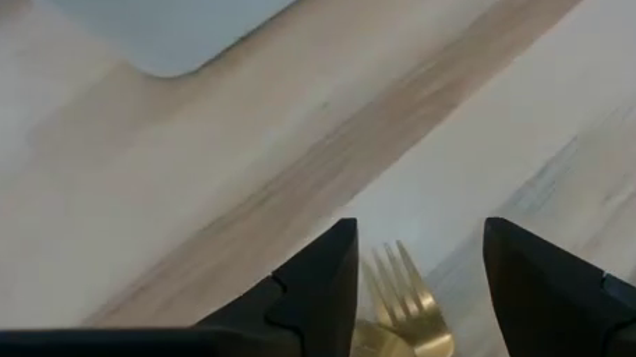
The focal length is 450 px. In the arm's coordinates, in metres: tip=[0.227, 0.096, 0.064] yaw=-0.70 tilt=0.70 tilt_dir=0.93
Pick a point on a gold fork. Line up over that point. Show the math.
Gold fork: pixel (409, 314)
Where the gripper would land: (417, 273)
Offset right in the picture: about -0.003 m
Offset up in the picture: about -0.015 m
Picture right, in the arm's axes = (cos(yaw), sin(yaw)) = (cos(-0.70), sin(-0.70)) = (0.765, -0.644)
Picture up, in the arm's axes = (-sin(yaw), cos(yaw)) = (0.644, 0.765)
Move = offset right * picture right + offset up * picture up = -0.003 * (0.765, -0.644) + (-0.015) * (0.644, 0.765) = (-0.012, -0.010) m
Target = tip + move = (0.227, 0.096) + (-0.012, -0.010) = (0.215, 0.086) m
Distance to move = sqrt((-0.012)^2 + (-0.010)^2) = 0.016 m
Lined up before moving (within 0.02 m)? 0.016 < 0.02, so yes
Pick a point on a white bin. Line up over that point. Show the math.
White bin: pixel (173, 16)
Where the gripper would land: (417, 273)
Offset right in the picture: about -0.094 m
Offset up in the picture: about 0.096 m
Picture right, in the arm's axes = (cos(yaw), sin(yaw)) = (cos(-0.70), sin(-0.70)) = (0.765, -0.644)
Picture up, in the arm's axes = (-sin(yaw), cos(yaw)) = (0.644, 0.765)
Move = offset right * picture right + offset up * picture up = -0.094 * (0.765, -0.644) + 0.096 * (0.644, 0.765) = (-0.010, 0.134) m
Target = tip + move = (0.227, 0.096) + (-0.010, 0.134) = (0.217, 0.230) m
Distance to move = sqrt((-0.010)^2 + 0.134^2) = 0.134 m
Lined up before moving (within 0.02 m)? 0.134 >= 0.02, so no
